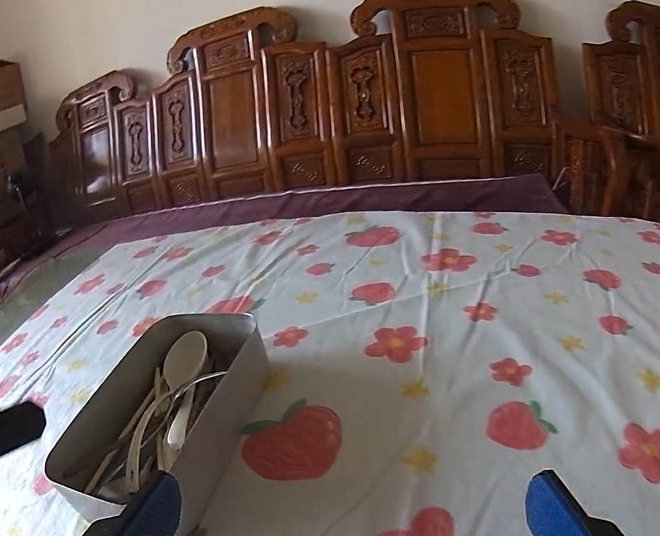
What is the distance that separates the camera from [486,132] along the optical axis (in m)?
1.188

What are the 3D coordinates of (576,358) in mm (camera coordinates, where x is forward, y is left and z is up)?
(327, -218, -72)

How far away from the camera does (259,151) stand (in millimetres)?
1427

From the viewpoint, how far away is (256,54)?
1341 millimetres

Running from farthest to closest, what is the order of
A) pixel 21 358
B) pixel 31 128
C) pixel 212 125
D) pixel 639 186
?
pixel 31 128 → pixel 212 125 → pixel 639 186 → pixel 21 358

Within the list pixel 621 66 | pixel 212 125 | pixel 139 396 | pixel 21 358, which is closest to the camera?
pixel 139 396

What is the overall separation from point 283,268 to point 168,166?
118.4 centimetres

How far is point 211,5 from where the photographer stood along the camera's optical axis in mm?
1339

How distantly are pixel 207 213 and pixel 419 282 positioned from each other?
1.003 meters

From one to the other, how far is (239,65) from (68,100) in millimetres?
914

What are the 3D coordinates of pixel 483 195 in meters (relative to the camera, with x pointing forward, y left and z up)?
(1.050, -0.390, 0.199)

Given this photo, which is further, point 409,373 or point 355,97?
point 355,97

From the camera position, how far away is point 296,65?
132.1 centimetres

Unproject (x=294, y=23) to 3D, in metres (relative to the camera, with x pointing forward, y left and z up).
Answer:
(1.280, 0.128, 0.843)

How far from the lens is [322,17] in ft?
4.183

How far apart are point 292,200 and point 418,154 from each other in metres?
0.405

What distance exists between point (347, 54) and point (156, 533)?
1411 mm

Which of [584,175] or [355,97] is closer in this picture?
[584,175]

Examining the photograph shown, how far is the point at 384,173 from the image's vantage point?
1319mm

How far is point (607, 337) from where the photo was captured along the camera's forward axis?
344mm

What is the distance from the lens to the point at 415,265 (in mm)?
525

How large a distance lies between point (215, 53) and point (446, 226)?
3.928 ft
